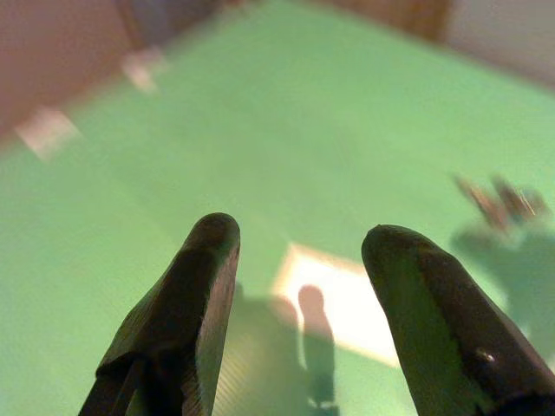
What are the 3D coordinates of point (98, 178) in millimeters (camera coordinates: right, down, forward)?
(-169, -27, 325)

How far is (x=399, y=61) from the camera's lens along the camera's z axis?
0.386 m

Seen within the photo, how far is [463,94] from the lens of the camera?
35.1 cm

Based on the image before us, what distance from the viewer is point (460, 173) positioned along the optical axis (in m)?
0.295

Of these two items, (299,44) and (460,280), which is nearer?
(460,280)

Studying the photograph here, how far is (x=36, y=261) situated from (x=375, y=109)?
0.329m

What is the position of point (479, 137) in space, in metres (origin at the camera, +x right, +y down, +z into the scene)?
(0.180, -0.064, 0.317)

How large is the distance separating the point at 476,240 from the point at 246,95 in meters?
0.255

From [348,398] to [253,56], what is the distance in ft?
1.168

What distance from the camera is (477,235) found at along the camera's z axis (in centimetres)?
26.2

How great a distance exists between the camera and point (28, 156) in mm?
350

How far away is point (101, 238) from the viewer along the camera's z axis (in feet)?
0.954

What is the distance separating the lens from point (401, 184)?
0.961ft

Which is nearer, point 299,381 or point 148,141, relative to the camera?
point 299,381

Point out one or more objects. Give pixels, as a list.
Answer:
- tag (346, 303)

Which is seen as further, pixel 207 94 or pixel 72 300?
pixel 207 94

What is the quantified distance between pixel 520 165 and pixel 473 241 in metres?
0.092

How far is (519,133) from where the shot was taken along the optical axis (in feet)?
1.042
